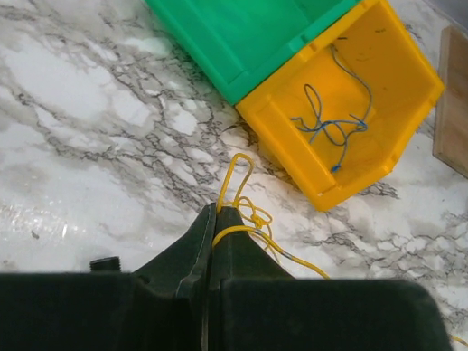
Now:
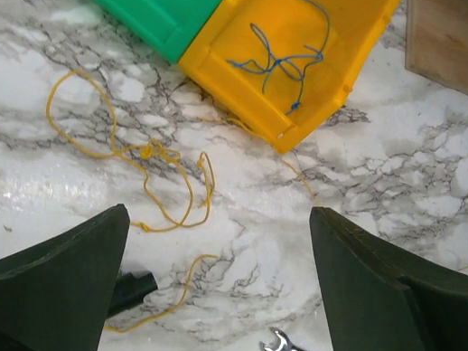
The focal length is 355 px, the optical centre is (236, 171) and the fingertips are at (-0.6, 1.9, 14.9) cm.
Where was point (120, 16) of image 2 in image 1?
[192, 52]
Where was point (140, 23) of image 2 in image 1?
[210, 61]
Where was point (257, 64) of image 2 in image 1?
[304, 123]
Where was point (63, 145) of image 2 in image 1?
[110, 161]
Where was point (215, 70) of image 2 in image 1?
[272, 117]
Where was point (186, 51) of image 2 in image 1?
[249, 94]
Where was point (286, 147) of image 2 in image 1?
[325, 206]
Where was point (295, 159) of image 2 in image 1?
[327, 221]
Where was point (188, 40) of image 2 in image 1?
[253, 84]
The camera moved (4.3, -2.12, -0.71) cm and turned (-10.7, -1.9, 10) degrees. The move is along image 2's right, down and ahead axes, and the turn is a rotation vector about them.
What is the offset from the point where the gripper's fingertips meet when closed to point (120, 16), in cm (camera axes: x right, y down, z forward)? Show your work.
Match in image 1: (192, 52)
Lens distortion: small
Without the rotation = (192, 52) rotated by (10.7, 1.9, -10) degrees = (173, -17)
Parallax in x = 173 - 120 = 53 px
Pixels from centre = 173 - 236 = -63 px
Depth = (focal length × move right - pixels from centre × move ahead) / parallax = (355 × 4.3 - (-63) × (-0.71)) / 53 = (1526.5 - 44.73) / 53 = 1481.77 / 53 = 28.0 cm
Right of the camera ≈ -9.3 cm
Down from the camera ≈ -12.4 cm
Offset = (right, down, depth) - fingertips = (-9.3, -12.4, 28.0) - (-0.6, 1.9, 14.9) = (-8.7, -14.3, 13.1) cm
If I closed now, would that point be between the fingertips? no
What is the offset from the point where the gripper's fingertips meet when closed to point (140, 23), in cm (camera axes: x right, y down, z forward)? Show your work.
Match in image 1: (210, 61)
Lens distortion: small
Without the rotation = (210, 61) rotated by (10.7, 1.9, -10) degrees = (194, -10)
Parallax in x = 194 - 140 = 54 px
Pixels from centre = 194 - 236 = -42 px
Depth = (focal length × move right - pixels from centre × move ahead) / parallax = (355 × 4.3 - (-42) × (-0.71)) / 54 = (1526.5 - 29.82) / 54 = 1496.68 / 54 = 27.7 cm
Right of the camera = (x - centre x) × depth / focal length = (140 - 236) × 27.7 / 355 = -7.5 cm
Down from the camera = (y - centre y) × depth / focal length = (23 - 171) × 27.7 / 355 = -11.5 cm
Offset = (right, down, depth) - fingertips = (-7.5, -11.5, 27.7) - (-0.6, 1.9, 14.9) = (-6.9, -13.4, 12.8) cm
If I closed now, would that point be between the fingertips? no
